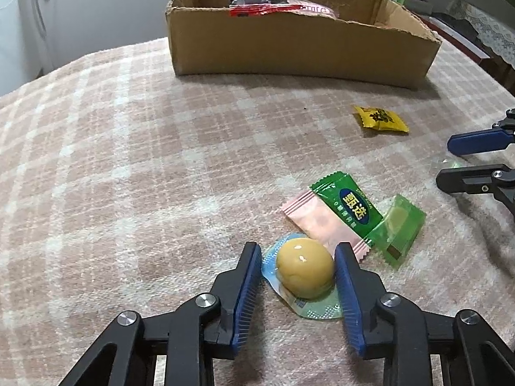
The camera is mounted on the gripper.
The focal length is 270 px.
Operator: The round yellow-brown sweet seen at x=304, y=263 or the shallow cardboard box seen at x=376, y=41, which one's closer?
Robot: the round yellow-brown sweet
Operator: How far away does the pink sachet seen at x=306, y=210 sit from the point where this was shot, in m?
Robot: 0.141 m
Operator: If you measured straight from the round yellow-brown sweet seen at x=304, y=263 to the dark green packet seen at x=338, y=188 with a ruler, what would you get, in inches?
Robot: 2.1 in
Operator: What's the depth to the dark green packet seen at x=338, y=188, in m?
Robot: 0.150 m
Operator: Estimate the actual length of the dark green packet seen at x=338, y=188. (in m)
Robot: 0.040 m
